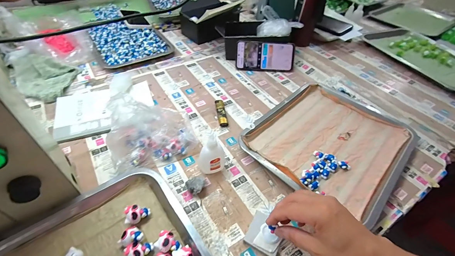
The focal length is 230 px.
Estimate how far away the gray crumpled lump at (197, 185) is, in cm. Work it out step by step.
Opposite edges: (187, 189), (205, 180)
Real size parallel to the image plane ≈ 3.4 cm
Size in the image = sqrt((205 - 187)^2 + (189 - 180)^2) = 20 px
Distance from the camera = focal length * real size / size in the image = 230 * 3.4 / 20 = 39.1 cm
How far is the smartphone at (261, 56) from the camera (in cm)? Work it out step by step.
Opposite edges: (236, 55), (294, 57)
Real size parallel to the image plane ≈ 16.5 cm
Size in the image = sqrt((294 - 236)^2 + (57 - 55)^2) = 58 px
Distance from the camera = focal length * real size / size in the image = 230 * 16.5 / 58 = 65.4 cm
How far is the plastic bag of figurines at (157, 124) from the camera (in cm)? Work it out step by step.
Opposite edges: (119, 74), (119, 173)
Real size parallel to the image plane ≈ 17.7 cm
Size in the image = 173 - 74 = 99 px
Distance from the camera = focal length * real size / size in the image = 230 * 17.7 / 99 = 41.1 cm
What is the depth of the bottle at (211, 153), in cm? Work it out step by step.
Opposite edges: (212, 132), (212, 173)
Real size parallel to the image plane ≈ 7.0 cm
Size in the image = 173 - 132 = 41 px
Distance from the camera = focal length * real size / size in the image = 230 * 7.0 / 41 = 39.3 cm
